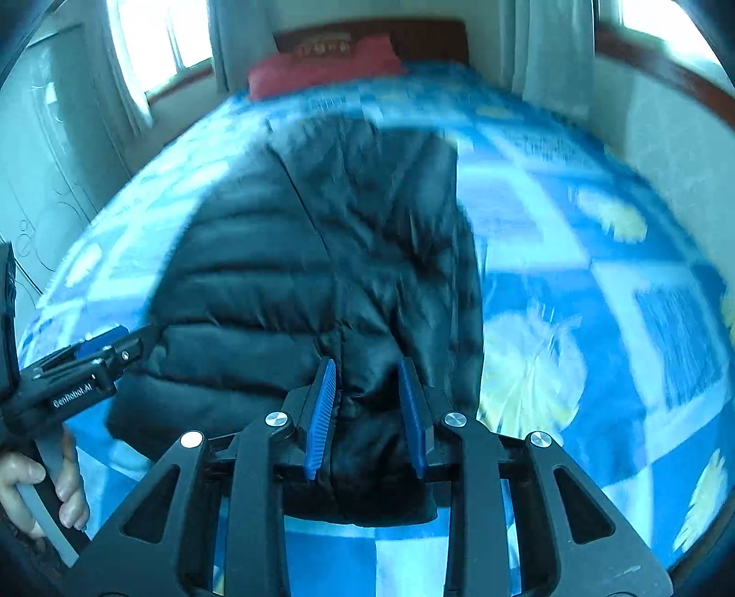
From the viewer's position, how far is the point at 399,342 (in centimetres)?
13.4

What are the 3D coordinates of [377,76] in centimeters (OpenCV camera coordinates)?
(4.4, -107.5, 107.3)

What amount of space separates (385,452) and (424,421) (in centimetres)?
3.9

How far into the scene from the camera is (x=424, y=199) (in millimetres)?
177

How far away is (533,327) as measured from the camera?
0.22 m

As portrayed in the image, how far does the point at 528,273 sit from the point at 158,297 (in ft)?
1.09

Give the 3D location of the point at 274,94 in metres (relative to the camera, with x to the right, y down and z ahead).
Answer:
(-0.468, -1.013, 1.094)

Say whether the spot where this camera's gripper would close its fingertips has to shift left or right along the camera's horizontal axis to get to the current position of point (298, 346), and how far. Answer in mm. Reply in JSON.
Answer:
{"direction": "left", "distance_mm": 35}

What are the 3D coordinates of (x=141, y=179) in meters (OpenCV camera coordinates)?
(-0.770, -0.399, 0.664)

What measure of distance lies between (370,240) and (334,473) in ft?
0.42

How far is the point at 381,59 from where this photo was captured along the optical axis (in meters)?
1.07

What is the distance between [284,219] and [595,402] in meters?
0.28

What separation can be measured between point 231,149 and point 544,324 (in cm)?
77.6

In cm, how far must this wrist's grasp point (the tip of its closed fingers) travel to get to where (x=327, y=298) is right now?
4.5

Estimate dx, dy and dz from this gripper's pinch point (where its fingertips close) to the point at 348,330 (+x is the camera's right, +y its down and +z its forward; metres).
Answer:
(-0.010, -0.020, 0.006)

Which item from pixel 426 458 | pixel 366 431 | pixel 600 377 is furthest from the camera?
pixel 600 377

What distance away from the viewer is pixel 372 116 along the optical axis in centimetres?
60.8

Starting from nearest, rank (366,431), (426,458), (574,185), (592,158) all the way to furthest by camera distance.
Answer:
(426,458), (366,431), (574,185), (592,158)

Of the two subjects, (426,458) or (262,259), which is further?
(262,259)

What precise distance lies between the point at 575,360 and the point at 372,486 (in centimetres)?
20.6

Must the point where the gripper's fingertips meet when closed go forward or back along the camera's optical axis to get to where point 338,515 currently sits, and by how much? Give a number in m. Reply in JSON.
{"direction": "back", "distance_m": 0.033}

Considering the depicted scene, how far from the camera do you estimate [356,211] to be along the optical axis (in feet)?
0.58

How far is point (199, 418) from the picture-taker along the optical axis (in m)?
0.12

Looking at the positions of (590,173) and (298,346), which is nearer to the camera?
(298,346)

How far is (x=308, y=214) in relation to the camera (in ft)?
0.58

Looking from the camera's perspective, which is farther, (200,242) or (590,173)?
(590,173)

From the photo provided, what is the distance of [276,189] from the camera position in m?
0.19
